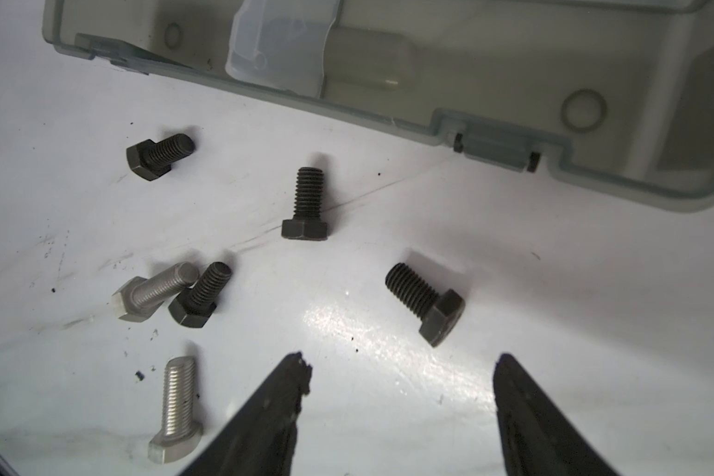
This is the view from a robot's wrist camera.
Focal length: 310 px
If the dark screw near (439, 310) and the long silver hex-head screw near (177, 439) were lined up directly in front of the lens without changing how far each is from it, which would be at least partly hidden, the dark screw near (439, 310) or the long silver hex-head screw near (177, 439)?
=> the long silver hex-head screw
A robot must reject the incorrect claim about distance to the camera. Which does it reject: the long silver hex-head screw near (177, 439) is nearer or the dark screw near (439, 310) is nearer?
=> the long silver hex-head screw is nearer
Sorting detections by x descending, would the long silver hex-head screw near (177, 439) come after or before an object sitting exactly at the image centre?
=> after
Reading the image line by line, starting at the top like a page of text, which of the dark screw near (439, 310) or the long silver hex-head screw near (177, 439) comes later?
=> the long silver hex-head screw
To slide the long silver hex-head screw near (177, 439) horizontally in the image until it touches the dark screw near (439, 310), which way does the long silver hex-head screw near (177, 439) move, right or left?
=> right
